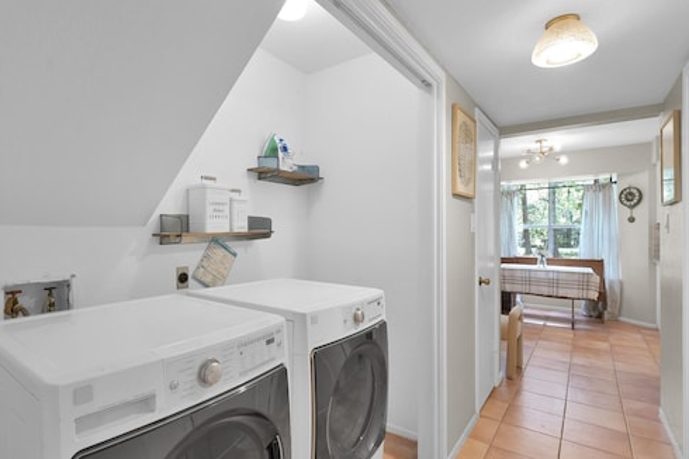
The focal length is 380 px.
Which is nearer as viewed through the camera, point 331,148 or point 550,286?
point 331,148

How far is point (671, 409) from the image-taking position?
2.48 meters

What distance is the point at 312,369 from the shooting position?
1278 mm

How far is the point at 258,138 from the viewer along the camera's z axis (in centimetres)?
225

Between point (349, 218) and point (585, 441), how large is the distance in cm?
192

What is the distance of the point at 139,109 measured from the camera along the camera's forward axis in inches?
46.9

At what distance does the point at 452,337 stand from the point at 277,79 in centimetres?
189

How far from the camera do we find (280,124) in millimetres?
2441

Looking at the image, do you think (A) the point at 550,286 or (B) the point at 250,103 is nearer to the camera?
(B) the point at 250,103

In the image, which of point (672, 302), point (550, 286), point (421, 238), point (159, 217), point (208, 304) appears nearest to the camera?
point (208, 304)

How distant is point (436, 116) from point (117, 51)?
4.76 feet

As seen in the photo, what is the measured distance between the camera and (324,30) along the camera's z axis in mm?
2104

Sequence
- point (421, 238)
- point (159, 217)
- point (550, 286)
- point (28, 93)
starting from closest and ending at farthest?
1. point (28, 93)
2. point (159, 217)
3. point (421, 238)
4. point (550, 286)

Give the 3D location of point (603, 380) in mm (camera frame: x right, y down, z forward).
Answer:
(2107, 1246, 3341)

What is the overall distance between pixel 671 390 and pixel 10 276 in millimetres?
3472

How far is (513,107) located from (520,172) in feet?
12.1

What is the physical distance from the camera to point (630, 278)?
548 cm

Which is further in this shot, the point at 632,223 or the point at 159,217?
the point at 632,223

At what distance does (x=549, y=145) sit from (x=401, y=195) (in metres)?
3.46

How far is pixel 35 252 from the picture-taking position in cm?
125

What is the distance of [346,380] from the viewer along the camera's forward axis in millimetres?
1471

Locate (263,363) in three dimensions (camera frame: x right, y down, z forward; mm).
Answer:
(-238, 388, 1068)

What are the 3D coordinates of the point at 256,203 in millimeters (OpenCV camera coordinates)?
(-548, -159, 2259)
